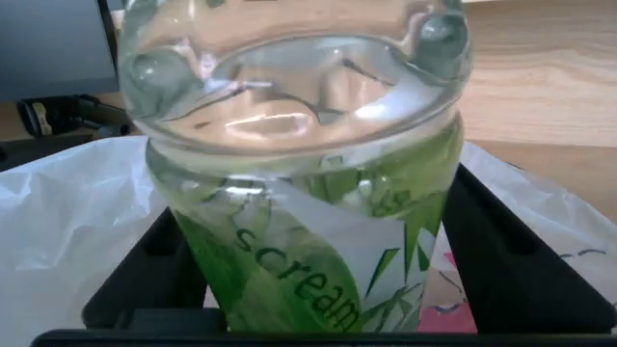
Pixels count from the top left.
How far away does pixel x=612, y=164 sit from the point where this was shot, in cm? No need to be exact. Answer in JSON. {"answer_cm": 31}
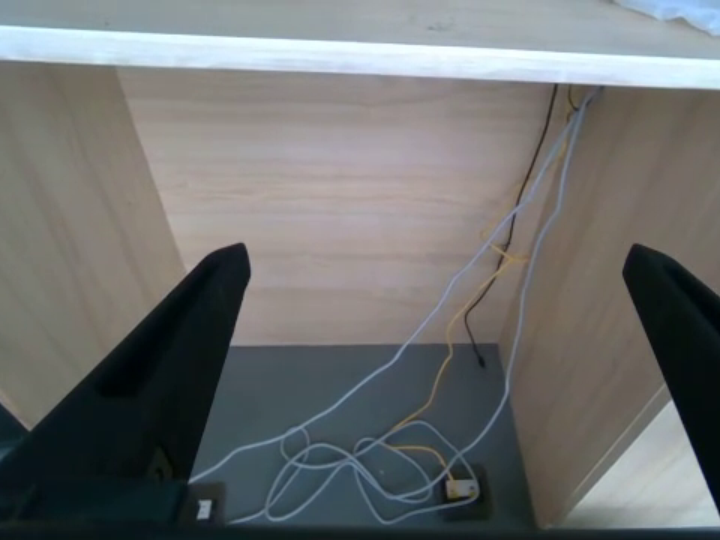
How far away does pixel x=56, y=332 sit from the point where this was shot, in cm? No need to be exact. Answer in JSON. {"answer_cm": 61}
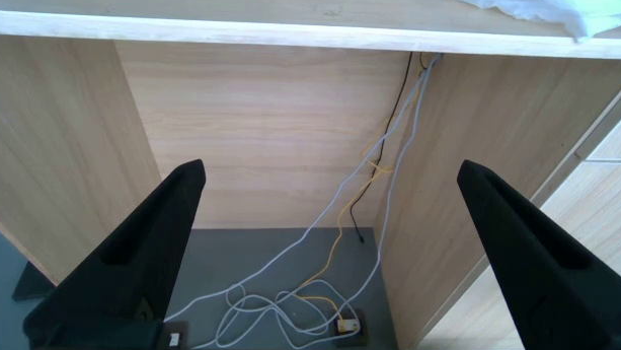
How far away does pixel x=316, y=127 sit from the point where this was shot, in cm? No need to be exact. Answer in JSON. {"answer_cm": 89}
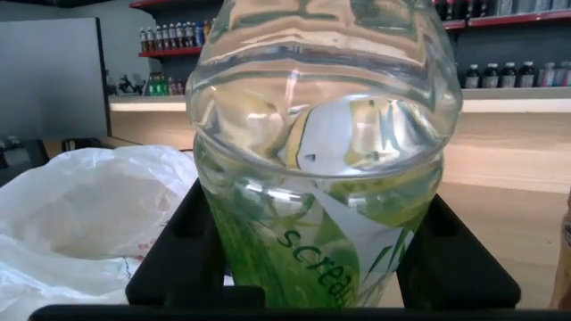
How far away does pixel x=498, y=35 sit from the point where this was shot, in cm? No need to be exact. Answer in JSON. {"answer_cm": 156}
